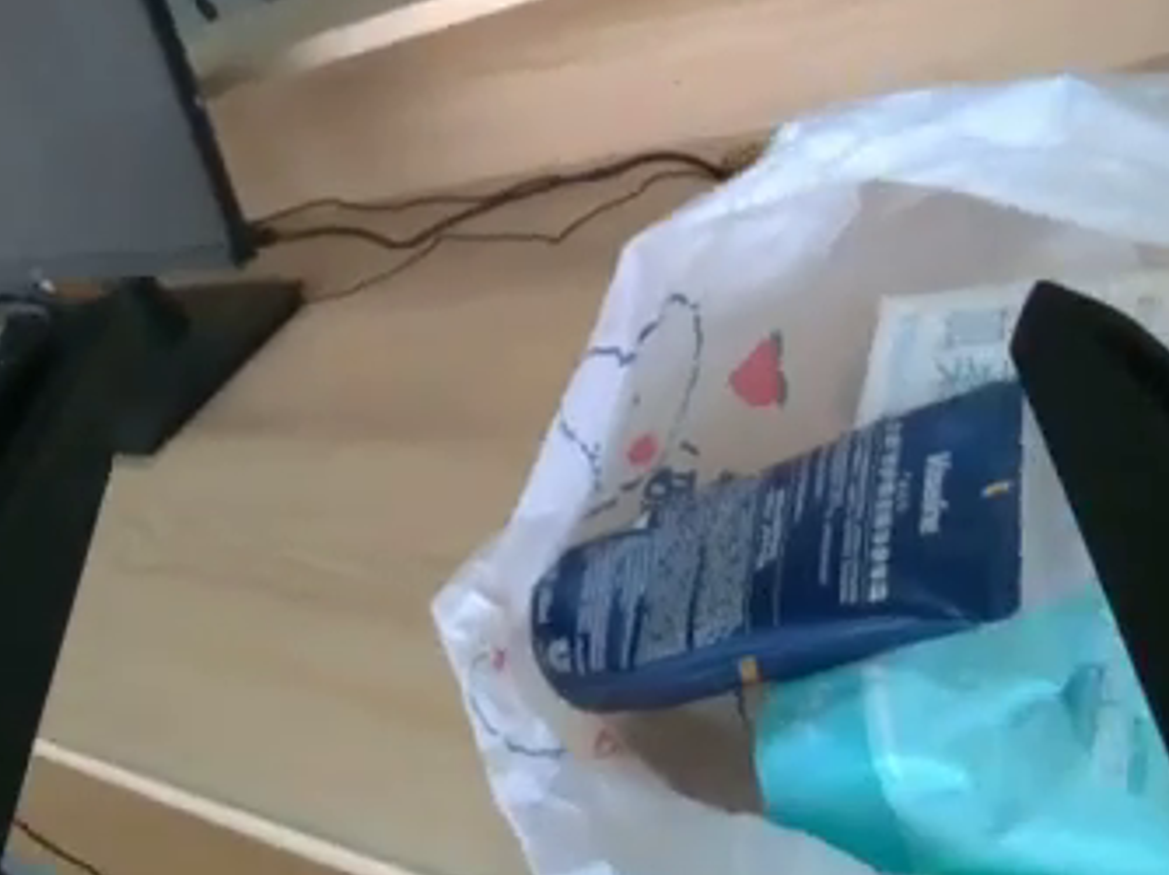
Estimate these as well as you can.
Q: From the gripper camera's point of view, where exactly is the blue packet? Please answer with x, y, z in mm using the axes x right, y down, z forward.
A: (87, 48, 303)
